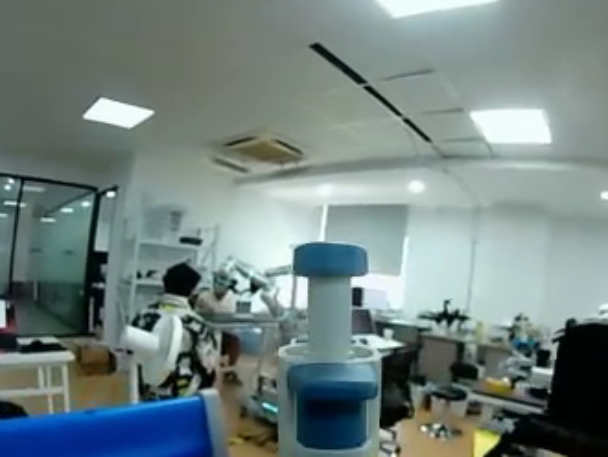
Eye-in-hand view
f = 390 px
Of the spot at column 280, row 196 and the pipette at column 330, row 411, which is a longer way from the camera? the spot at column 280, row 196
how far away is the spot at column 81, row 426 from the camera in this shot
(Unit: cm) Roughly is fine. about 27 centimeters
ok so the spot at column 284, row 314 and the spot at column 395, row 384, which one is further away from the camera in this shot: the spot at column 284, row 314
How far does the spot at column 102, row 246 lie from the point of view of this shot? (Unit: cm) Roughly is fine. about 538 centimeters
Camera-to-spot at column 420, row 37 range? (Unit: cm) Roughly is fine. about 206 centimeters
